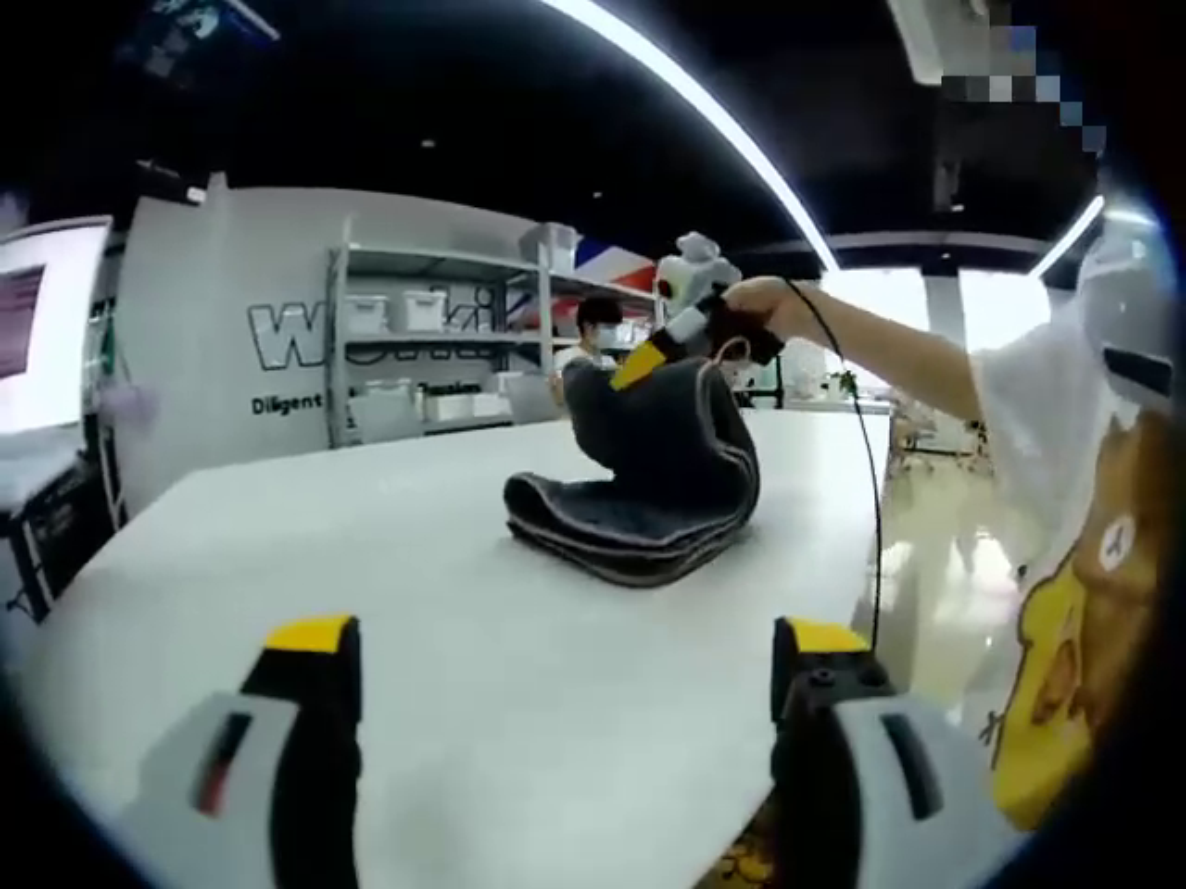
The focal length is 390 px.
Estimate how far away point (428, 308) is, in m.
2.104
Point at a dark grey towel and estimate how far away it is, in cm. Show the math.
Position in the image: (673, 443)
Edges: (592, 572), (698, 360)
Apparent size = √((698 - 592)² + (572 - 360)²) = 237 px
Actual size ≈ 18.2 cm
Depth = focal length × actual size / apparent size = 390 × 18.2 / 237 = 29.9 cm
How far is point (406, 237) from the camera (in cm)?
254.7
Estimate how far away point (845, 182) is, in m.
2.779
